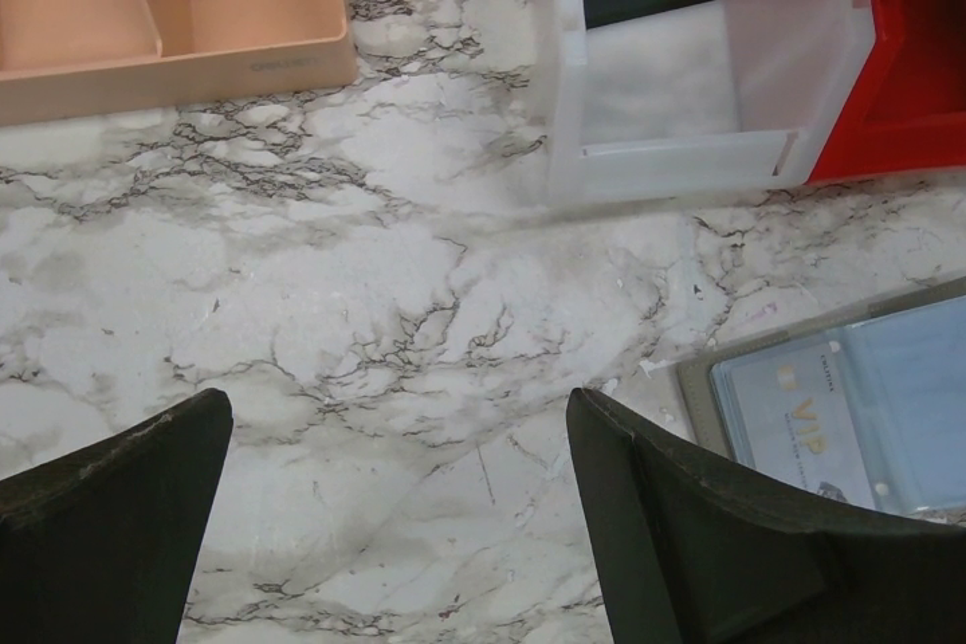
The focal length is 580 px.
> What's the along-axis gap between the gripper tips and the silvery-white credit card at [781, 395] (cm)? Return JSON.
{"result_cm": 7.1}
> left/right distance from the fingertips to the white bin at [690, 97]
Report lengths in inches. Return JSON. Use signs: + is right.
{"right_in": 5.6}
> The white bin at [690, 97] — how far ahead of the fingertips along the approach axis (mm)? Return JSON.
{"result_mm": 199}
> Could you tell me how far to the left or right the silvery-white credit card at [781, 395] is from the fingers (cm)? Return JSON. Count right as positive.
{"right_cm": 17.6}
